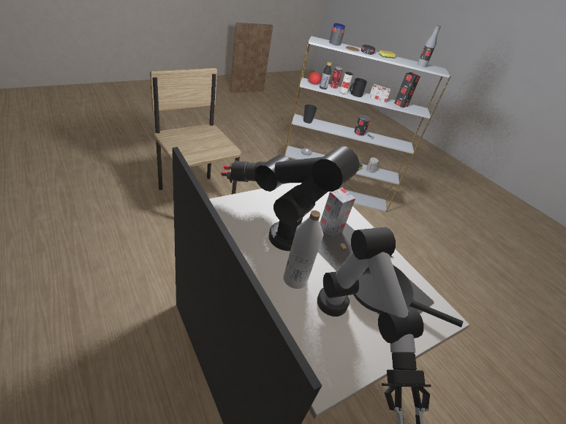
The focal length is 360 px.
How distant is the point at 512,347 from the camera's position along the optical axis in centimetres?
208.0

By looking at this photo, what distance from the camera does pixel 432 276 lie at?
2.412 meters

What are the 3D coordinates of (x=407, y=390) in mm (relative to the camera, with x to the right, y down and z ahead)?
(619, 888, 1769)

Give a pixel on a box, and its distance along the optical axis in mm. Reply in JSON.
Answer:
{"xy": [336, 212], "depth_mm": 1396}

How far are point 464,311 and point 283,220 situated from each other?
62.26 inches

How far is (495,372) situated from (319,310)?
1.384m

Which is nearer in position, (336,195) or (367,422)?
(336,195)

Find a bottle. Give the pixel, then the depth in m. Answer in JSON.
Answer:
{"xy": [303, 251], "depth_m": 1.127}

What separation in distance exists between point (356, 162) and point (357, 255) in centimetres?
32.5

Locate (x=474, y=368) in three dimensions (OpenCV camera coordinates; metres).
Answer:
(1.040, 0.850, 1.930)

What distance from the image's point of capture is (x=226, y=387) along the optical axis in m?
1.339

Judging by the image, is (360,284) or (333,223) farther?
(333,223)

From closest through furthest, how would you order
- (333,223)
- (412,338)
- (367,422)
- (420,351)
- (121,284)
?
1. (412,338)
2. (420,351)
3. (333,223)
4. (367,422)
5. (121,284)

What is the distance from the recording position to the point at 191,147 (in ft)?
7.402

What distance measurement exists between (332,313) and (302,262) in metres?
0.196

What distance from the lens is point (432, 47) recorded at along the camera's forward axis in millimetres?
2157

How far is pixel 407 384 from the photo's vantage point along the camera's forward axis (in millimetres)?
895

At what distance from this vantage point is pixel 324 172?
109.9 centimetres

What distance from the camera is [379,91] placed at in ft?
7.825
